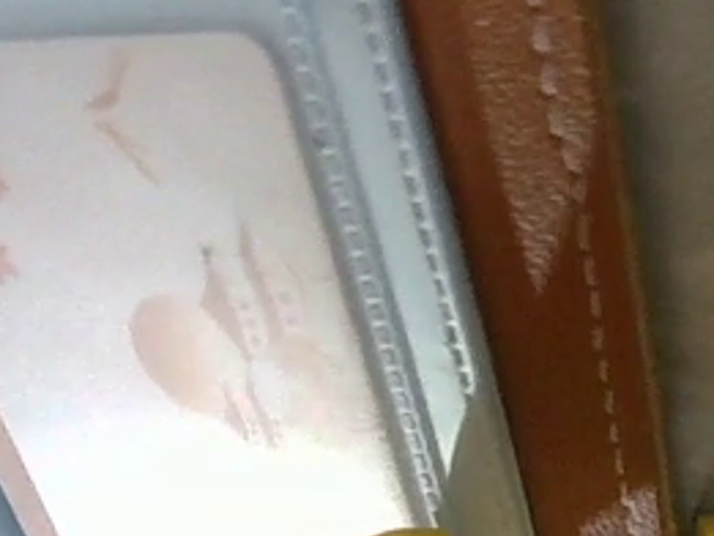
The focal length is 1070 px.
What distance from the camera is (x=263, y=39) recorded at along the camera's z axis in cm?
7.9

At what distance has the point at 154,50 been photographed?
85 mm

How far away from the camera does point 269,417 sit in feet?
0.332

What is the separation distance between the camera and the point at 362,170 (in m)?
0.081

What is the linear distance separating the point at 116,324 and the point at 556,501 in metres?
0.044

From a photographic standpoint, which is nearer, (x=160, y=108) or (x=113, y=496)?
(x=160, y=108)

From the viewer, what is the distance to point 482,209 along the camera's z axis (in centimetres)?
7.8

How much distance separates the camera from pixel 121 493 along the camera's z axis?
0.397ft

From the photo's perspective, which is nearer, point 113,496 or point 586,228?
point 586,228

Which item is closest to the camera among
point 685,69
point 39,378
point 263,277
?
point 685,69

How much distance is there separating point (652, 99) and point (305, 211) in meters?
0.029

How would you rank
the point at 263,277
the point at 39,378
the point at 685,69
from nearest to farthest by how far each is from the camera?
the point at 685,69 < the point at 263,277 < the point at 39,378

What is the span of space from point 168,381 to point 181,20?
0.124 feet

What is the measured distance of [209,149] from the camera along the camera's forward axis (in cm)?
8.7

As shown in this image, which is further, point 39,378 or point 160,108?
point 39,378

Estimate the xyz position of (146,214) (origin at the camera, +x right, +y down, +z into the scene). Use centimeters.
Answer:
(-1.7, -0.5, 9.5)

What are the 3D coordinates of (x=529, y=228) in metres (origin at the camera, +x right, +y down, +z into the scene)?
(0.013, -0.003, 0.078)

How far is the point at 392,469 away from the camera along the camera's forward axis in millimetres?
97

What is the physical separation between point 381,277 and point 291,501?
0.103 feet

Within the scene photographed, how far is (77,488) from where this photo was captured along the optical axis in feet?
0.410

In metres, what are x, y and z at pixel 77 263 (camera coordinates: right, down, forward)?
(-0.025, -0.001, 0.104)

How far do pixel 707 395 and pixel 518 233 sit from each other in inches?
0.82

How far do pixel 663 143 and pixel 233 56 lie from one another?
0.032 metres
